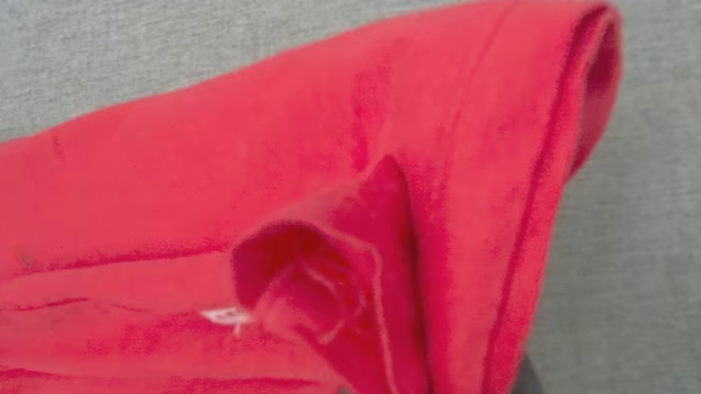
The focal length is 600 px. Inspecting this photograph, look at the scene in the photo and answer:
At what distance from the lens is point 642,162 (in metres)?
0.157

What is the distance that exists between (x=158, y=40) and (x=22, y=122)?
0.209ft

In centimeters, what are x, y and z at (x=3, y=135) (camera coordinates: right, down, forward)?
(-13.1, -2.3, 24.4)

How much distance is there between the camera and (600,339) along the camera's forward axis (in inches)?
5.99

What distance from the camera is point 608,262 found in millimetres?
155

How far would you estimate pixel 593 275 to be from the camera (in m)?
0.156

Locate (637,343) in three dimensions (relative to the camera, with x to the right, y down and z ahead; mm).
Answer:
(77, 39, 149)

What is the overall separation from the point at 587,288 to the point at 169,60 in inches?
6.35

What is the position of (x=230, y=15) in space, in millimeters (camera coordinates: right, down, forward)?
(-41, -63, 217)

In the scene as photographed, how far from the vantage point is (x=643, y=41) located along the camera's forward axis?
0.164 m

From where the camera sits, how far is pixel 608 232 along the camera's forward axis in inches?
6.16

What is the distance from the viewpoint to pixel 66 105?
0.235m

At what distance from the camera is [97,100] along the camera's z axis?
23.0 cm

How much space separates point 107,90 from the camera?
0.751 feet
